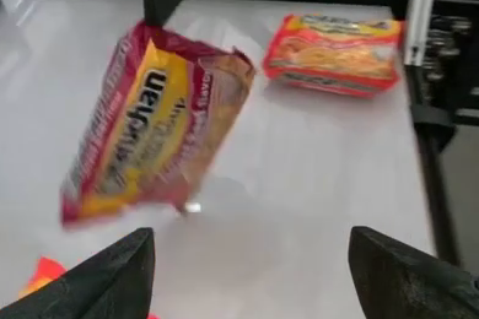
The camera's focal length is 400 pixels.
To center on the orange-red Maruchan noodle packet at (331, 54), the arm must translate right.
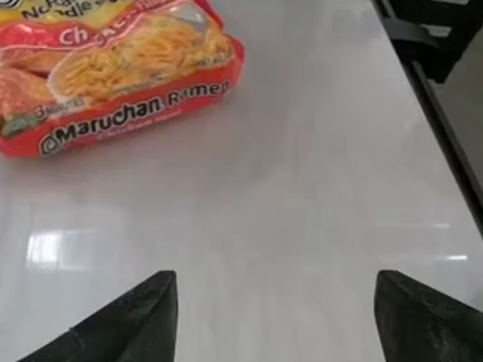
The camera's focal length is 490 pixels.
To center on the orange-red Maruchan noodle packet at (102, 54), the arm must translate left.
